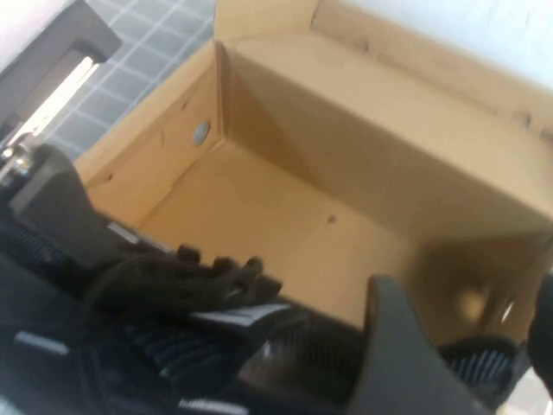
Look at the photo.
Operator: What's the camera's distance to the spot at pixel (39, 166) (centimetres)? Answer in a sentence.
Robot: From where the picture was taken, the spot at pixel (39, 166) is about 14.6cm away.
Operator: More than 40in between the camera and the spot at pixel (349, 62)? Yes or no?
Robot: No
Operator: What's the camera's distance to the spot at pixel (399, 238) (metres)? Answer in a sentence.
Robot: From the viewpoint of this photo, the spot at pixel (399, 238) is 0.492m away.
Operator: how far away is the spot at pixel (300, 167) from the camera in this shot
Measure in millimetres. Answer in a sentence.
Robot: Along the camera's viewing axis, the spot at pixel (300, 167) is 502mm out.
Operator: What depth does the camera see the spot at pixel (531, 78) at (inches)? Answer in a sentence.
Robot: The spot at pixel (531, 78) appears at a camera distance of 21.5in.
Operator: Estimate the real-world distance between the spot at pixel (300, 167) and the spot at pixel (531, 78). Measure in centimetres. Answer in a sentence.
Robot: distance from the spot at pixel (300, 167) to the spot at pixel (531, 78) is roughly 26.5cm
